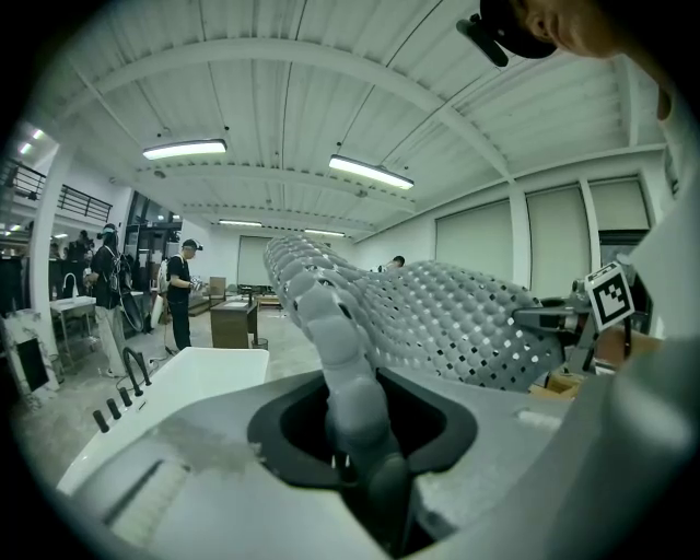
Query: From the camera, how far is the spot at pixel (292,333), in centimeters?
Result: It's about 254.3 centimeters away.
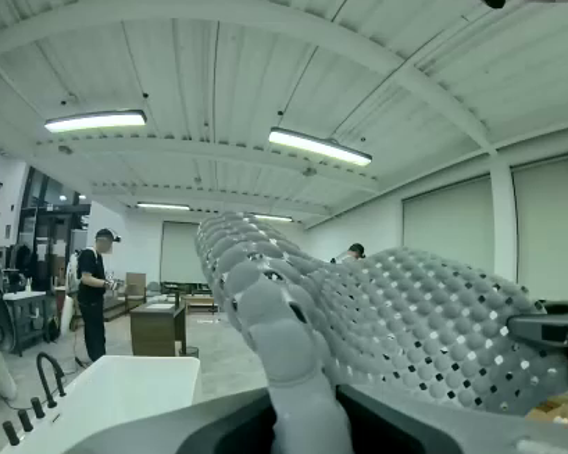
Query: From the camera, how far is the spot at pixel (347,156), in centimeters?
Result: It's about 217.9 centimeters away.
